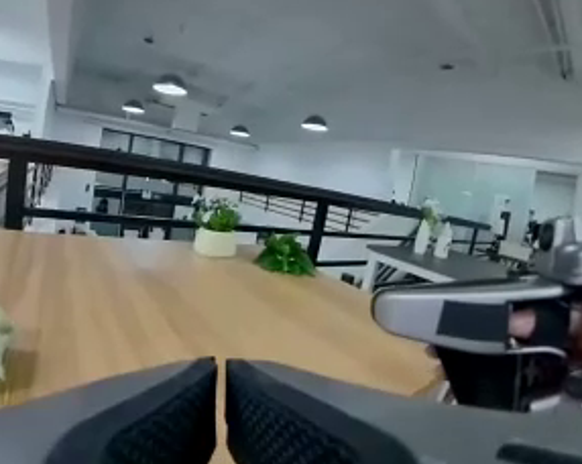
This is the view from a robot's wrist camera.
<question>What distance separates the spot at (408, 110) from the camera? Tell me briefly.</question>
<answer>19.5 feet.</answer>
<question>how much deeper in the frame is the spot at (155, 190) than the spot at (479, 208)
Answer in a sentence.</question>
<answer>I'd say 5.9 feet.</answer>
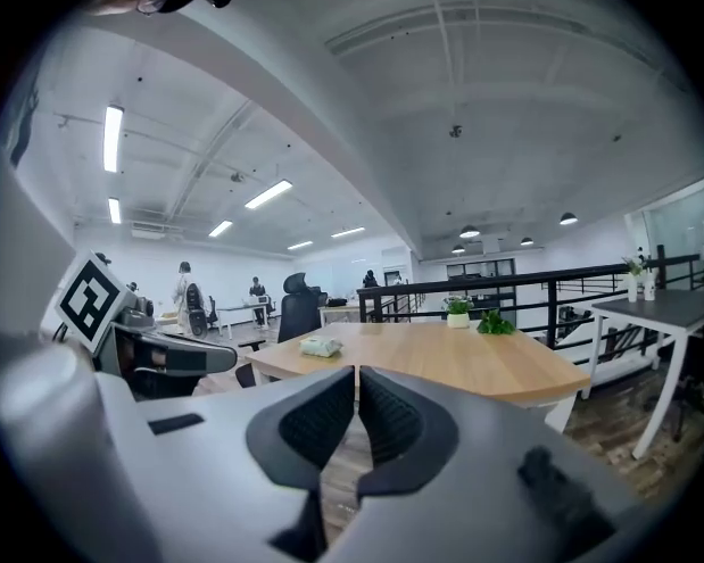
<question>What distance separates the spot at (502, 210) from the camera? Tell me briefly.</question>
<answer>13.2 feet.</answer>
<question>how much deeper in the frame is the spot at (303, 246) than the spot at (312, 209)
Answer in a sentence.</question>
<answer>I'd say 5.4 feet.</answer>
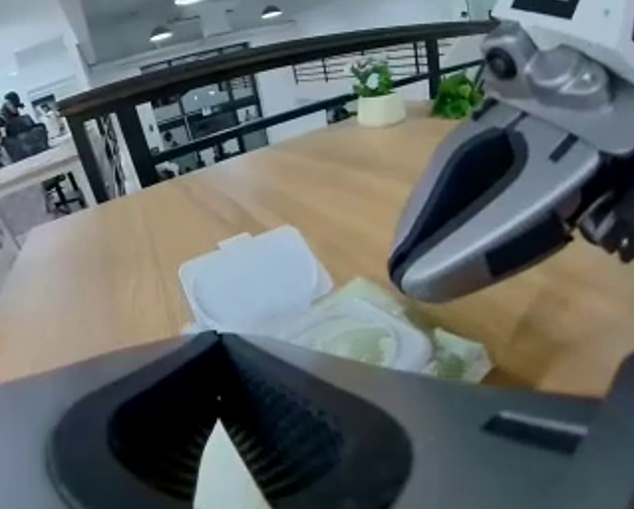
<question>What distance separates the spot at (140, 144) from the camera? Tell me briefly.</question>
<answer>2.3 feet.</answer>
